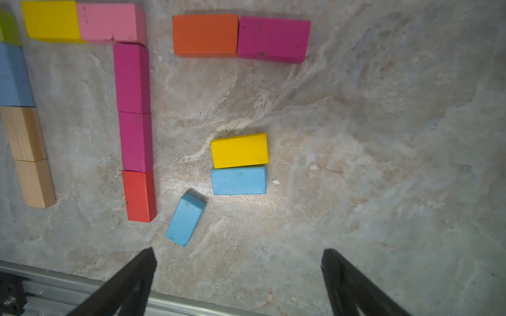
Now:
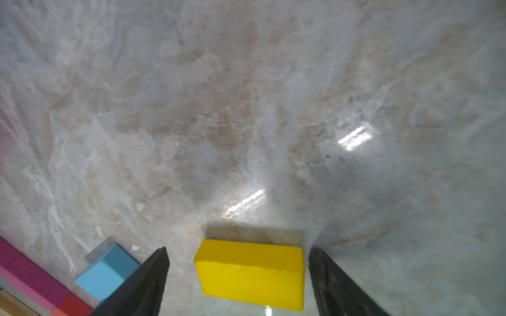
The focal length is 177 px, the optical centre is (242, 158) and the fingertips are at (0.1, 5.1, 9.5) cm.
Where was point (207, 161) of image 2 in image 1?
[372, 178]
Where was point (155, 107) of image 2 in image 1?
[378, 144]
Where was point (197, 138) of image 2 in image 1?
[379, 167]
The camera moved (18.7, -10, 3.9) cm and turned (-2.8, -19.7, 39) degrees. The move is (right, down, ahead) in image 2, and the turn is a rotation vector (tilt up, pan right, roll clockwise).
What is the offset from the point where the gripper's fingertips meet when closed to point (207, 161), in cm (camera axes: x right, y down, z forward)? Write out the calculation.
In image 1: (372, 178)
Lens distortion: small
Corrected for the turn = (372, 178) rotated by (2.8, 19.7, -39) degrees = (471, 27)
Shift in x = 471 − 207 = 264 px
Pixels from centre = 471 − 242 = 229 px
Depth = (focal length × move right − pixels from centre × move ahead) / shift = (177 × 18.7 − 229 × 3.9) / 264 = (3309.9 − 893.1) / 264 = 2416.8 / 264 = 9.2 cm
Right of the camera = (x − centre x) × depth / focal length = (207 − 242) × 9.2 / 177 = -1.8 cm
Down from the camera = (y − centre y) × depth / focal length = (161 − 158) × 9.2 / 177 = 0.2 cm
From the fingertips = (right, down, depth) − fingertips = (-1.8, 0.2, 9.2) − (0.1, 5.1, 9.5) = (-1.9, -4.9, -0.3) cm
Between the fingers? no
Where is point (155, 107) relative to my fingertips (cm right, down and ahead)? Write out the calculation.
In image 1: (378, 144)
Lens distortion: small
Corrected for the turn = (378, 144) rotated by (2.8, 19.7, -39) degrees = (446, -16)
Shift in x = 446 − 155 = 291 px
Pixels from centre = 446 − 242 = 204 px
Depth = (focal length × move right − pixels from centre × move ahead) / shift = (177 × 18.7 − 204 × 3.9) / 291 = (3309.9 − 795.6) / 291 = 2514.3 / 291 = 8.6 cm
Right of the camera ≈ -4.2 cm
Down from the camera ≈ -2.3 cm
From the fingertips = (right, down, depth) − fingertips = (-4.2, -2.3, 8.6) − (0.1, 5.1, 9.5) = (-4.3, -7.4, -0.9) cm
Between the fingers? no
